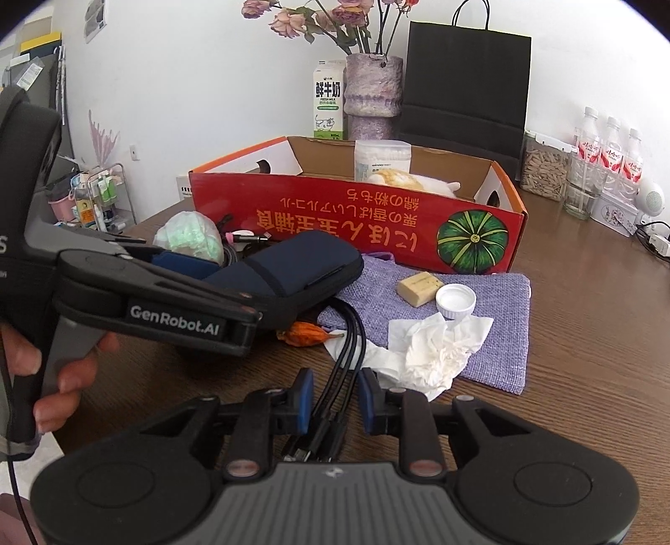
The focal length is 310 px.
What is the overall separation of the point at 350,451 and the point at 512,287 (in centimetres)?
16.6

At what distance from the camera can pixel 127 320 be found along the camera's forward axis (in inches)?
3.44

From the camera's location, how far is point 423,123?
0.549m

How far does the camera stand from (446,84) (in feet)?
1.573

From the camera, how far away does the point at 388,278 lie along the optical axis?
24.7 centimetres

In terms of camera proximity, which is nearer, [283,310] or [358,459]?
[358,459]

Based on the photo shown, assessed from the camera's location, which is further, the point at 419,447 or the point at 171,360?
the point at 171,360

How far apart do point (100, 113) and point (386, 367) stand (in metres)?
2.130

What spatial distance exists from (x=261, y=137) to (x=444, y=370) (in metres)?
0.962

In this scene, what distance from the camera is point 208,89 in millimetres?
849

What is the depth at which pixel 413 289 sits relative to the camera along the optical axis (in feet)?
0.732

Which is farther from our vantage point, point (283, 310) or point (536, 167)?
point (536, 167)

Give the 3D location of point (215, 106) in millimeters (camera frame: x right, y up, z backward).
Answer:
(-424, 692, -879)

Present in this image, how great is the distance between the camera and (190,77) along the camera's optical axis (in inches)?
33.16

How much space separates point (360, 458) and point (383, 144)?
0.330 metres

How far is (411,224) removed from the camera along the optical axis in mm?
246

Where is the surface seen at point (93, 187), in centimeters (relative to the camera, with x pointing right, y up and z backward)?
(-126.6, 60.2, -117.4)
